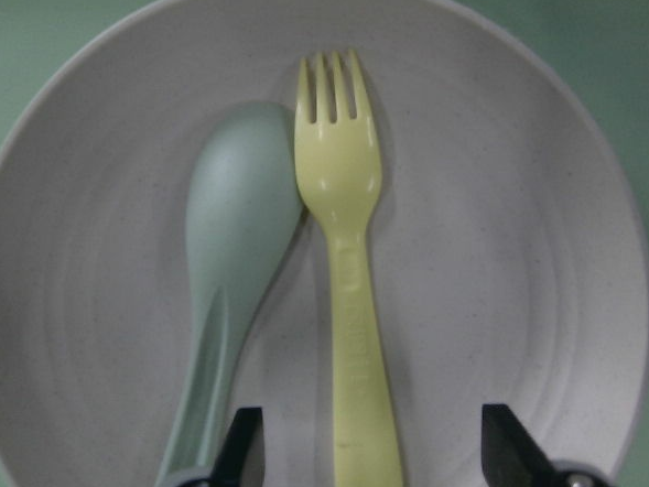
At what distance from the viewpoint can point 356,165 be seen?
0.156 m

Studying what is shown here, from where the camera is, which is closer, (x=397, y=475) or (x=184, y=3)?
(x=184, y=3)

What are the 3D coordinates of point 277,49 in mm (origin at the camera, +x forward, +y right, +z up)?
(155, -14, 59)

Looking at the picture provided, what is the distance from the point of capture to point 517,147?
15.8cm

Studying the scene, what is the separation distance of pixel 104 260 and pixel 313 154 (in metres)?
0.074

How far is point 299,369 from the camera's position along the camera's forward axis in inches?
6.63

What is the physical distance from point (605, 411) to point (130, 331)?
148 millimetres

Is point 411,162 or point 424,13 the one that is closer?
point 424,13

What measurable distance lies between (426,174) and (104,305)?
11.1cm

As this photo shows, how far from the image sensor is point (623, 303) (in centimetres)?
14.8

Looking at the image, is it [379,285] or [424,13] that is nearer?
[424,13]

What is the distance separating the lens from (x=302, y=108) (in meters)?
0.158

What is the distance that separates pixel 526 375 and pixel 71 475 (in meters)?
0.148

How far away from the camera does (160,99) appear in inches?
6.07

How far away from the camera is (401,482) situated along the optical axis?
0.163 meters

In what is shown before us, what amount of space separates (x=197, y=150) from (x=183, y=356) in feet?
0.218

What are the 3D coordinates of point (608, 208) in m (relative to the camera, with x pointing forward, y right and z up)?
(0.146, 0.082, 0.010)

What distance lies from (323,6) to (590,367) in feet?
0.440

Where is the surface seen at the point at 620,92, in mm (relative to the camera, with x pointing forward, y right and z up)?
(164, 96, 49)

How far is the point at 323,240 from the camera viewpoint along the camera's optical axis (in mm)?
166

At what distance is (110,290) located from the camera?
0.164m
